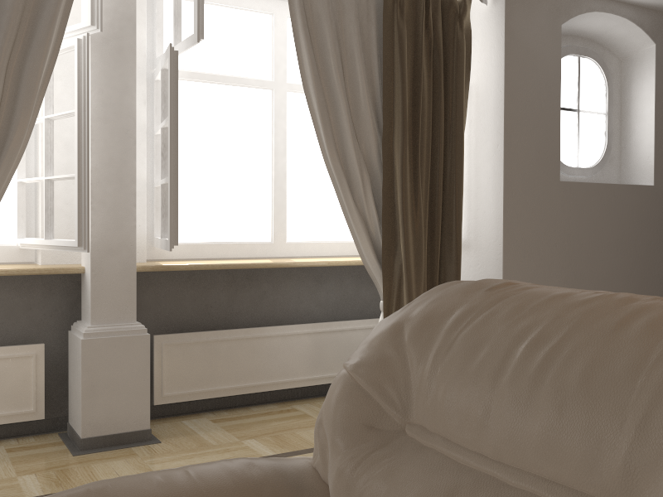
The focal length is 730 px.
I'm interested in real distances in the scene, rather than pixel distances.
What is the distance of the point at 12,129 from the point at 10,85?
0.59 feet

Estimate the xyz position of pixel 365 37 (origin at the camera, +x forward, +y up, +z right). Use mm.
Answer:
(3556, 1026, 168)

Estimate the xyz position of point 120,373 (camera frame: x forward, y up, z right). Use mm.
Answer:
(3339, -561, -942)

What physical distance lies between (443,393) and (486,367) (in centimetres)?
9

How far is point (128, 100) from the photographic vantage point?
3.36 meters

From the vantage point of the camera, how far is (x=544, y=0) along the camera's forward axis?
12.7ft

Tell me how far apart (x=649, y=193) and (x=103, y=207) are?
311cm

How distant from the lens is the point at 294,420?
377cm

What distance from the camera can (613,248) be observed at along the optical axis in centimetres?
421

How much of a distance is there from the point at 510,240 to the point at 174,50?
1.91m

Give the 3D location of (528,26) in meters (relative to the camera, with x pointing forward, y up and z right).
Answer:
(3.83, 1.18, 1.04)

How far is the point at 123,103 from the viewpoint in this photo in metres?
3.35

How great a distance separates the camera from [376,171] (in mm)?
3612

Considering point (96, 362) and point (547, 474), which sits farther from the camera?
point (96, 362)

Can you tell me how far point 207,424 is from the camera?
12.1 feet

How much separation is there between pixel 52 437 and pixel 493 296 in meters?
2.84

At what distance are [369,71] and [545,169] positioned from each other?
1.13m

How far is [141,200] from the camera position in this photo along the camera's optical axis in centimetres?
377

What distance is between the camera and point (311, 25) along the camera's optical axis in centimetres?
345

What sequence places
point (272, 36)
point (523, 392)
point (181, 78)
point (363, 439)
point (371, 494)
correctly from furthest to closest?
point (272, 36), point (181, 78), point (363, 439), point (371, 494), point (523, 392)

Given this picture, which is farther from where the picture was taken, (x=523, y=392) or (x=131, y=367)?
(x=131, y=367)

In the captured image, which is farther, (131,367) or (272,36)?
(272,36)

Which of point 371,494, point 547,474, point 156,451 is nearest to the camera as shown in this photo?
point 547,474
